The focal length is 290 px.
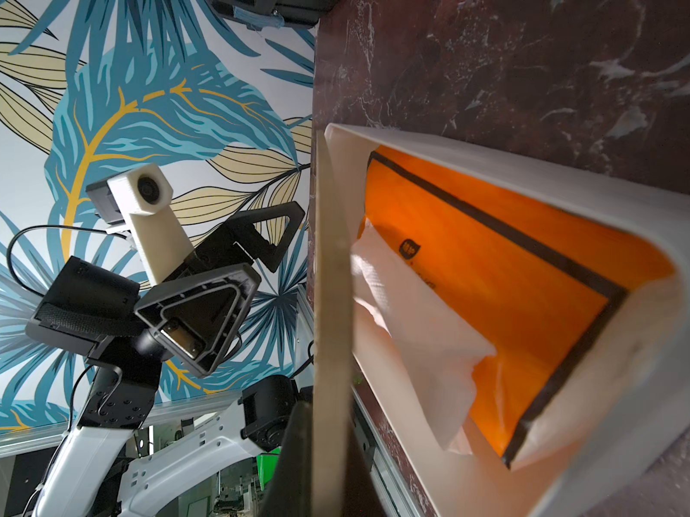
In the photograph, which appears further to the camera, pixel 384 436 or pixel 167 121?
pixel 167 121

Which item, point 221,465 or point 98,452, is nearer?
point 98,452

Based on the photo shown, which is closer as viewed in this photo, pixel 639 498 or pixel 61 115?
pixel 639 498

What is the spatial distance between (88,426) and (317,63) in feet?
1.851

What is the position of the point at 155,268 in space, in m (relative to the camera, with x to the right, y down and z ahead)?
(-0.147, 0.007, 0.215)

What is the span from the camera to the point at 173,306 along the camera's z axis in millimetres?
180

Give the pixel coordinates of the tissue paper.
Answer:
[412, 322]

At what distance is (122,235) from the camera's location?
21.9 cm

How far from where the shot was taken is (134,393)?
0.268 metres

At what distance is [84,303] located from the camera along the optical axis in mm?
226

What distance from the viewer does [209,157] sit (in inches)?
21.72

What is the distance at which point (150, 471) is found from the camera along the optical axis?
15.15 inches

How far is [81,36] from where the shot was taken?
1.385 feet

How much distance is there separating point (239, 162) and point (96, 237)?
30.1cm

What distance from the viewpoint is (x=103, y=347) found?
0.832ft

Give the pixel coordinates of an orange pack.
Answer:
[500, 268]

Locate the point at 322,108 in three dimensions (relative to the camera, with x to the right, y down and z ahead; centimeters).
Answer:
(-4.1, -24.0, 49.4)

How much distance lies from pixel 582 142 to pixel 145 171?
276mm

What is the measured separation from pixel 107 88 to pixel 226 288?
501 mm
